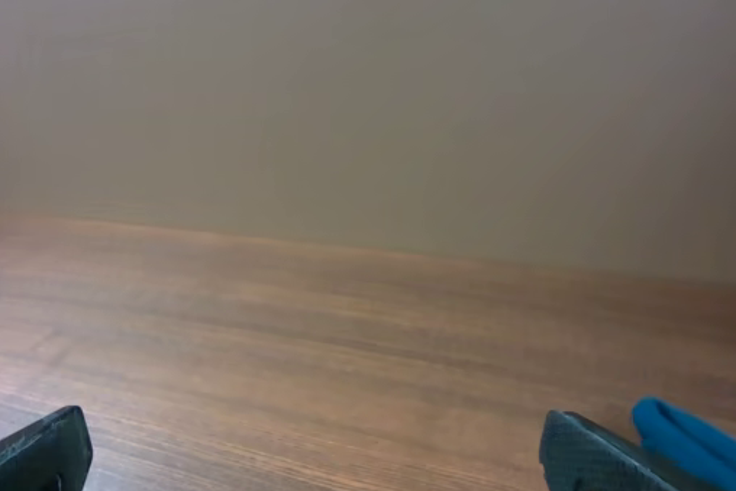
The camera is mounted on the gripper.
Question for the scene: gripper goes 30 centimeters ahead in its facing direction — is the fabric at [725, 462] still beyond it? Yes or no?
no

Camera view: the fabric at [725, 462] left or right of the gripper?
To line up with the fabric at [725, 462], the gripper must shift right.

